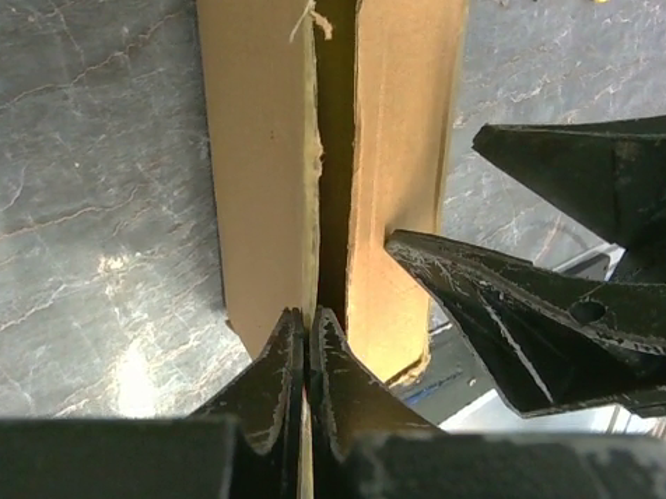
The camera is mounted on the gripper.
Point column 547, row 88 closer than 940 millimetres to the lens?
yes
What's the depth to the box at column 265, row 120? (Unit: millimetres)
178 millimetres
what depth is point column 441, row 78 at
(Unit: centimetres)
19.3 centimetres
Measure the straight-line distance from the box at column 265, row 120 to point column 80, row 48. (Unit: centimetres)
8.0 centimetres
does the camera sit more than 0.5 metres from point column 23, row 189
no
